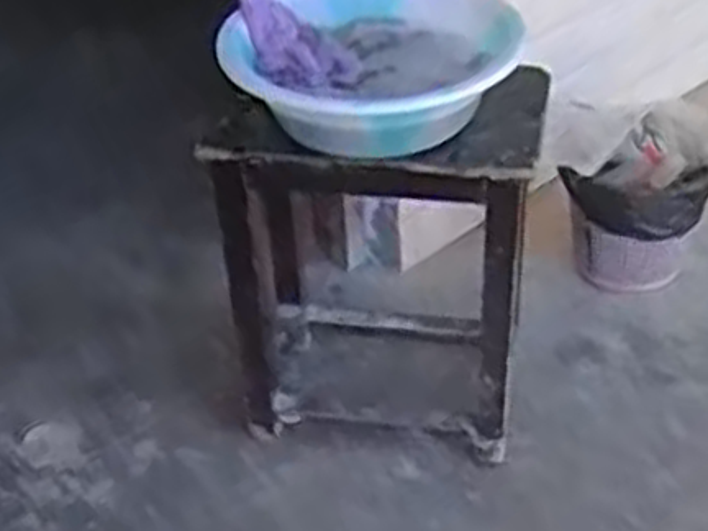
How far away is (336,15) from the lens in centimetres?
141.6

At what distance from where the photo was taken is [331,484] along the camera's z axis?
1.504 meters

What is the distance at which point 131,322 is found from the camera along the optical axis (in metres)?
1.882

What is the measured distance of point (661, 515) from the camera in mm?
1457

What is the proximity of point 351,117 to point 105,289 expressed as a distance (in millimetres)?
818

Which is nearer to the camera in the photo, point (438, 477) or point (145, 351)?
point (438, 477)

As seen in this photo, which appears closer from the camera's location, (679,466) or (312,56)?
(312,56)

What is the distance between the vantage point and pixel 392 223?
6.123ft

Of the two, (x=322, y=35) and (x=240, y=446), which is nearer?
(x=322, y=35)

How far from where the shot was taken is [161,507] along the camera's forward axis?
148.8 cm

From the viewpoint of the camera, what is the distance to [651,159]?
173.1 cm

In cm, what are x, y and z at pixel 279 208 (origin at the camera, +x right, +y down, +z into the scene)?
(-9.6, -7.2, 148.7)

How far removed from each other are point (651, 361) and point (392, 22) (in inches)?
27.71

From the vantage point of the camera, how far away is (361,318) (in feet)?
5.598

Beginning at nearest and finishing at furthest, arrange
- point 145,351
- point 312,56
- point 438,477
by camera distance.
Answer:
point 312,56
point 438,477
point 145,351

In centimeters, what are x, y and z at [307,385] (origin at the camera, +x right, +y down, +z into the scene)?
(-6.6, 17.0, 159.9)

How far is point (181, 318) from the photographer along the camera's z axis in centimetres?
188.5

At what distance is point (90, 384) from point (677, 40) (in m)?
1.288

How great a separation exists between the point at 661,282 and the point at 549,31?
0.454 meters

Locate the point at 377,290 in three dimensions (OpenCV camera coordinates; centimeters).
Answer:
(4.0, 4.3, 190.5)

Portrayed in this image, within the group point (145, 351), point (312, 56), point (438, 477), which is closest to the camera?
point (312, 56)

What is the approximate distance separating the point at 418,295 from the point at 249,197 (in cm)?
56.4

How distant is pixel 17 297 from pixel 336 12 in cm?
79.1
